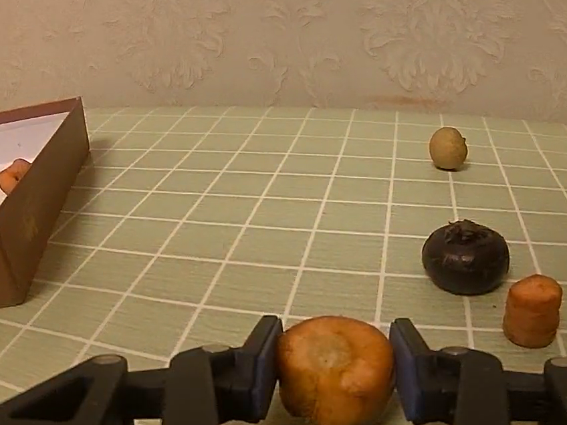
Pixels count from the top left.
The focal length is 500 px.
Q: Which of the thick carrot chunk at 336,376 or the dark round fruit at 465,257 leaves more empty space between itself and the bottom of the image? Format: JSON
A: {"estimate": "the dark round fruit"}
Q: Suppose the gripper picks items starting from the bottom of the frame and working up. Which of the thick carrot chunk at 336,376 or the tan longan at 448,149 does it pick second? Format: JSON
A: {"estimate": "the tan longan"}
Q: Which sideways nudge to the dark round fruit at 465,257 is the risky one with the thick carrot chunk at 336,376 nearby, left or right from the camera's view? Format: JSON
A: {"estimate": "left"}
Q: If I tell a helper to swap the tan longan at 448,149 with the thick carrot chunk at 336,376, in which direction would they carry the thick carrot chunk at 336,376 across the image, right or left? Format: JSON
A: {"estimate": "right"}
Q: After exchanging the positions of the tan longan at 448,149 and the dark round fruit at 465,257, would the camera see the dark round fruit at 465,257 as the more distant of the two? Format: JSON
A: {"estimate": "yes"}
Q: Which image half, right or left, should the arm drop a lid in so it is on the other side from the dark round fruit at 465,257? Format: JSON
A: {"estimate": "left"}
